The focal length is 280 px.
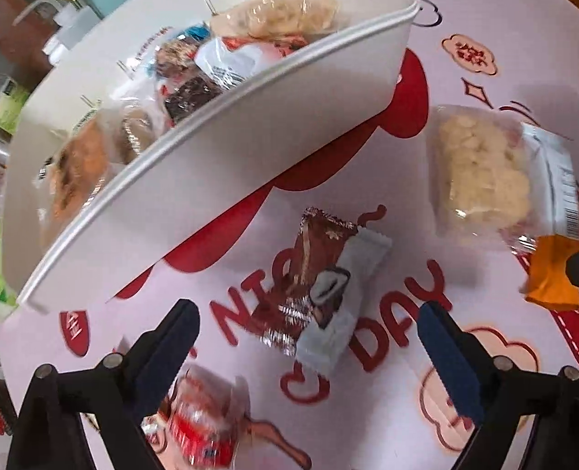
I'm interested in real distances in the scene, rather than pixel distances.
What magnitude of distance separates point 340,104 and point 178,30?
0.239 metres

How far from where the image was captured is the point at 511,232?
13.1 centimetres

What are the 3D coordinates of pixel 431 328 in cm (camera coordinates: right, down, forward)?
(5.4, 3.6, 9.4)

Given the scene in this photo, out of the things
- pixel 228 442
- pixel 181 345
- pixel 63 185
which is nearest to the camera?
pixel 181 345

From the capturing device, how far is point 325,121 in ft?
0.488

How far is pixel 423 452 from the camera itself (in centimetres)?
12.0

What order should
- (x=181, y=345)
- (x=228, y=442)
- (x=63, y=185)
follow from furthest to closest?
1. (x=63, y=185)
2. (x=228, y=442)
3. (x=181, y=345)

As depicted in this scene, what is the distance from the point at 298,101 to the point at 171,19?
9.40 inches

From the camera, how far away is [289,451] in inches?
5.47

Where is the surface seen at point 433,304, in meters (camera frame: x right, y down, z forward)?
(0.057, 0.028, 0.100)

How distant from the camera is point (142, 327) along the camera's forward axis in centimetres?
18.1

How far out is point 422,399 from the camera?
0.130 m

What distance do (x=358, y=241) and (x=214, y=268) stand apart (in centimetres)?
9.2

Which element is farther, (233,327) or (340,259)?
(233,327)

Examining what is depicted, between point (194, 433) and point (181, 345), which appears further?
point (194, 433)

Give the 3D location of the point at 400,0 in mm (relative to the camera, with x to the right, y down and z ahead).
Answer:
(57, -124, 102)

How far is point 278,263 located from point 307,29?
0.520 feet

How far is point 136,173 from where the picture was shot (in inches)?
4.04

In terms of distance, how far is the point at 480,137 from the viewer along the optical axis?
0.128 meters

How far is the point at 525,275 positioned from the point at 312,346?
5.48 inches

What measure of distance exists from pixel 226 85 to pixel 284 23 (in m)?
0.059

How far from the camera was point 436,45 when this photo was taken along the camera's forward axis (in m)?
0.181

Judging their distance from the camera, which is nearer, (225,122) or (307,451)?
(225,122)
